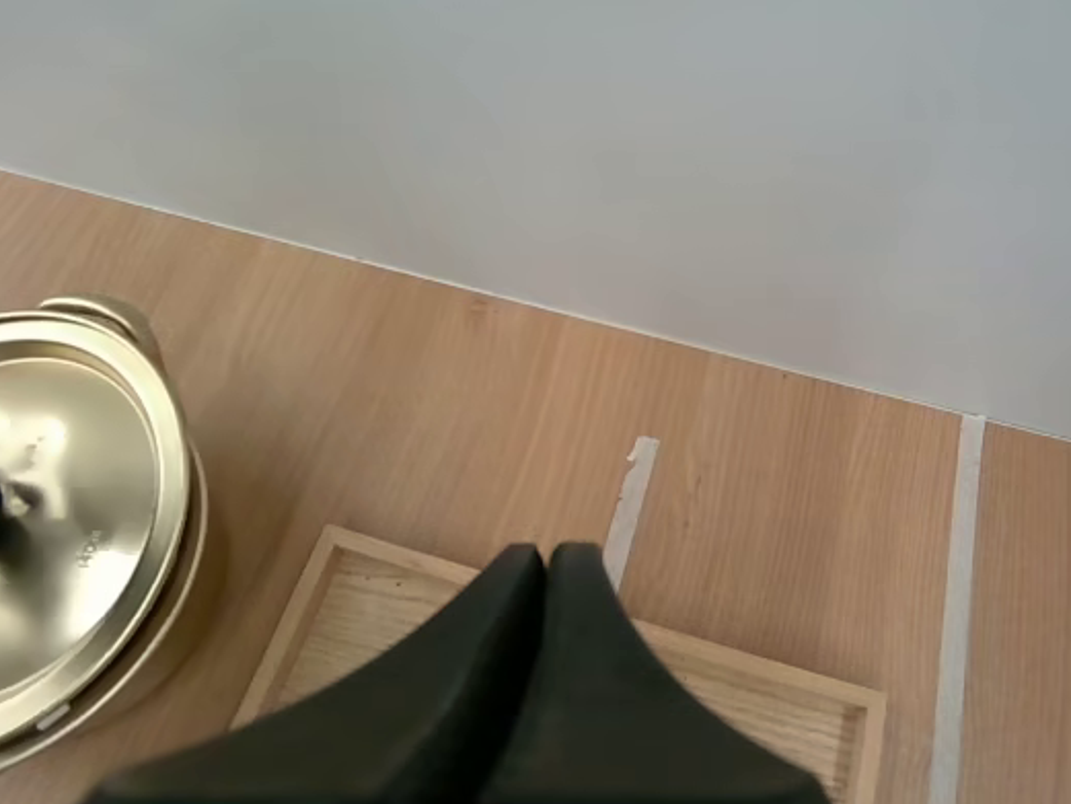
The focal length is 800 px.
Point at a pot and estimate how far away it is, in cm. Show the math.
Position in the image: (60, 519)
Opposite edges: (93, 301), (93, 714)
Size in the image = 714 - 301 = 413 px
True size: about 16.4 cm
Distance from the camera = focal length * true size / size in the image = 800 * 16.4 / 413 = 31.8 cm
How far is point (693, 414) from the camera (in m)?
0.419
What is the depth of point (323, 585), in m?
0.358
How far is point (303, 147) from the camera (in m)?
0.370
